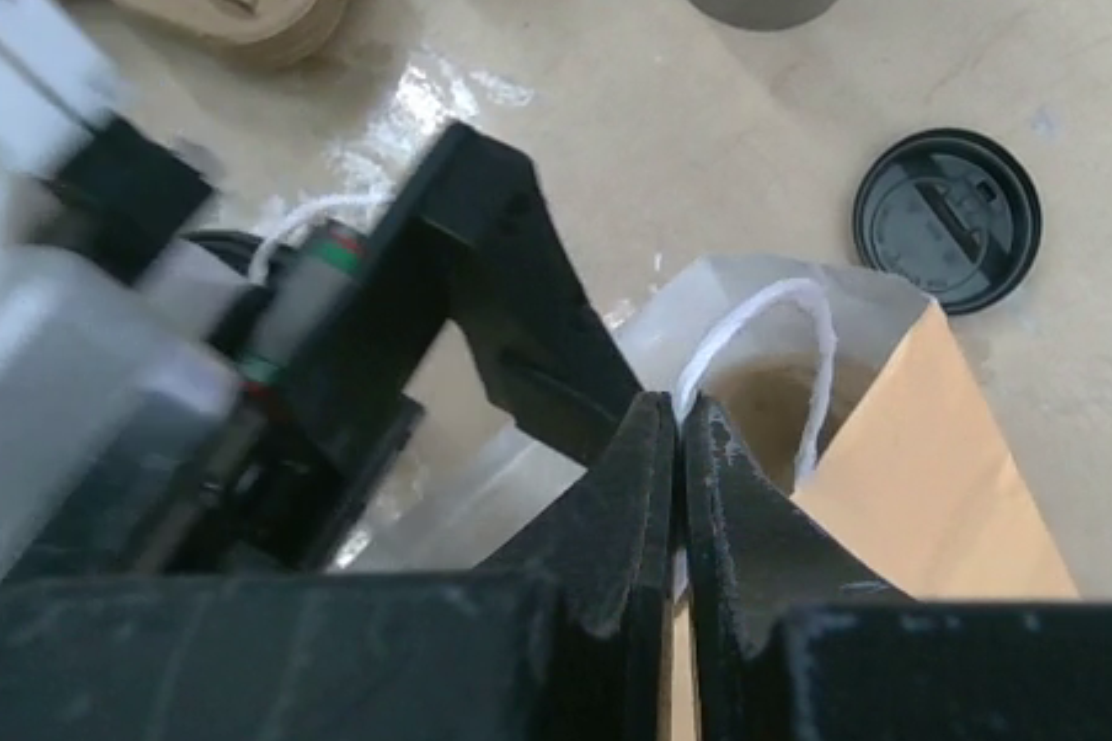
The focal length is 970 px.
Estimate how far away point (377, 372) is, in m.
0.187
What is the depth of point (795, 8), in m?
0.483
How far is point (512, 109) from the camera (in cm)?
48.8
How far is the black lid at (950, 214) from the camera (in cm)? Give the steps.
Real size: about 9.2 cm
Edge pixels: (871, 168), (1032, 263)
Apparent size = sqrt((1032 - 871)^2 + (263 - 168)^2) = 187 px
Depth = focal length * real size / apparent size = 970 * 9.2 / 187 = 47.7 cm
